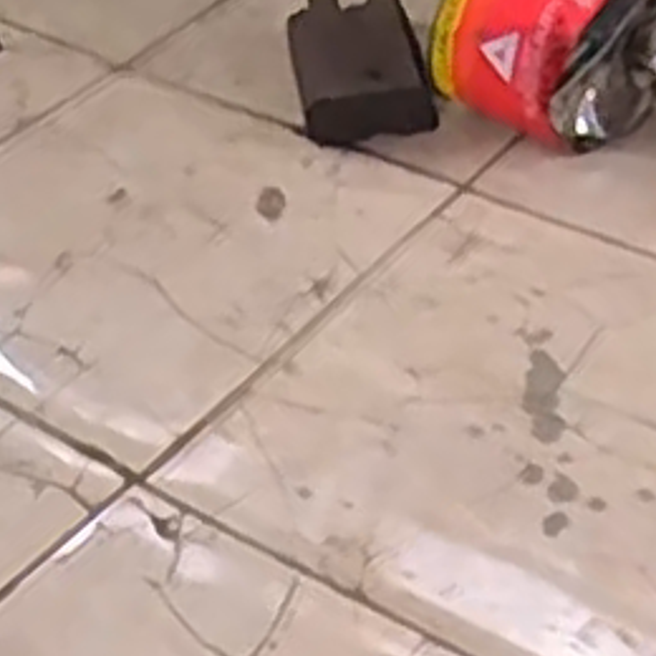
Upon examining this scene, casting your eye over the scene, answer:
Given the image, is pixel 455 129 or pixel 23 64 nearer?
pixel 455 129

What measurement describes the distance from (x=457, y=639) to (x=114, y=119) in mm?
667

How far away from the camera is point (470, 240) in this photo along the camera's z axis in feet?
3.96

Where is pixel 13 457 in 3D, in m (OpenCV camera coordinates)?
(-0.222, 0.092, 1.052)

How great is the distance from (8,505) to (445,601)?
307mm

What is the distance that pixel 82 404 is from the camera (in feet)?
3.59

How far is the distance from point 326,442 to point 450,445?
0.09m

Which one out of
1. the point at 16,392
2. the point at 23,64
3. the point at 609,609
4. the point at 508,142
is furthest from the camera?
the point at 23,64

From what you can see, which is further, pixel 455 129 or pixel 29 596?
pixel 455 129

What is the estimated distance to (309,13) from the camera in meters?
1.42

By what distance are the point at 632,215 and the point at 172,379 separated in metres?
0.40

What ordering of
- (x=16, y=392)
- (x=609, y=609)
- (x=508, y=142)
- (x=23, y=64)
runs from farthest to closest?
(x=23, y=64)
(x=508, y=142)
(x=16, y=392)
(x=609, y=609)

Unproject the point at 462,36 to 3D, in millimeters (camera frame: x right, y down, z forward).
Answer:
(114, -245, 1251)

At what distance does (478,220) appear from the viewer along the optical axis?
4.022ft

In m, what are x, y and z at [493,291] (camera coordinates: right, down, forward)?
(0.129, -0.029, 1.160)

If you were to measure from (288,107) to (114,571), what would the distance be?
0.55m

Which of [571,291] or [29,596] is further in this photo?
[571,291]

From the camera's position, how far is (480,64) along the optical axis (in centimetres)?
124.2

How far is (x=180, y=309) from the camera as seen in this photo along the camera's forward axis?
1.18 m

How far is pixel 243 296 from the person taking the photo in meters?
1.18

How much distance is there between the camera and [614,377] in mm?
1075

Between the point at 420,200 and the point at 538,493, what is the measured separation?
0.35m

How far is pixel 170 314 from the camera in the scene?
1.17m
